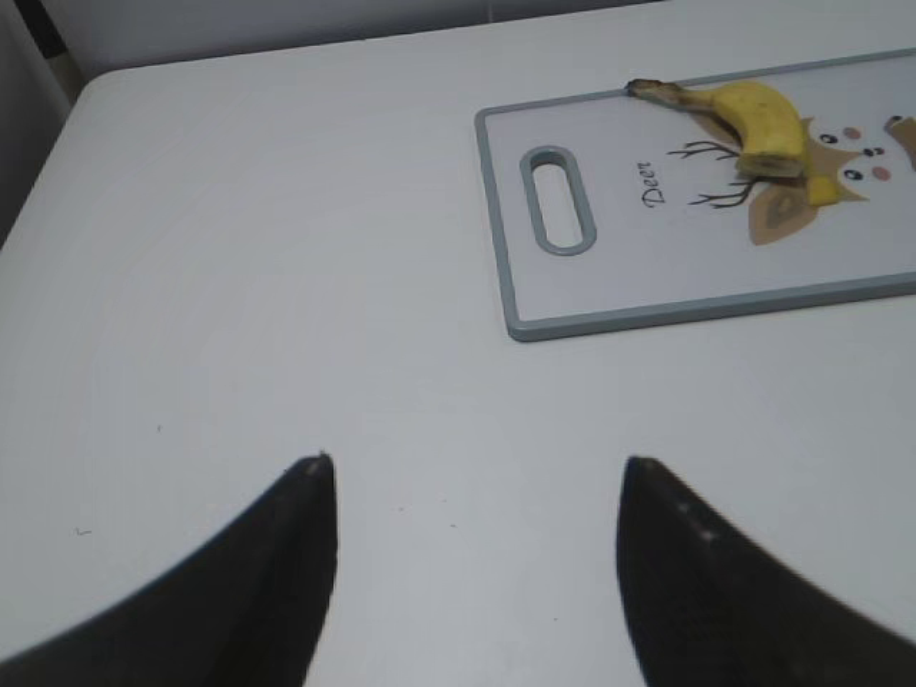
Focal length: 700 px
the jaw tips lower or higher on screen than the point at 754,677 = higher
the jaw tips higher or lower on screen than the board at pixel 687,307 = lower
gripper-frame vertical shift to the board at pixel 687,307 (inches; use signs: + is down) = 2.6
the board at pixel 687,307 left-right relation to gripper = right
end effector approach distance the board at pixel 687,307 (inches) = 11.6
